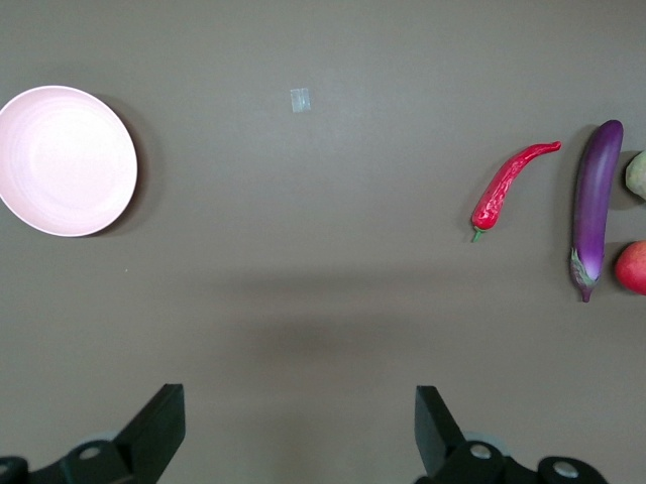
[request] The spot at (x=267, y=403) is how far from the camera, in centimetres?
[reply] I'd say 60.2 centimetres.
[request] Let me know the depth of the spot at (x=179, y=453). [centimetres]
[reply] It's about 61.8 centimetres away.
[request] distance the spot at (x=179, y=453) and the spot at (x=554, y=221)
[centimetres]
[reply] ~67.1 centimetres
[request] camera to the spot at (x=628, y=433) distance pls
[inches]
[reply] Roughly 23.9 inches.
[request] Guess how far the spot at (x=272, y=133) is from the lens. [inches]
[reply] Around 21.1 inches.
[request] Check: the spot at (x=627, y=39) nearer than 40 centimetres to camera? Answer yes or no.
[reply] no
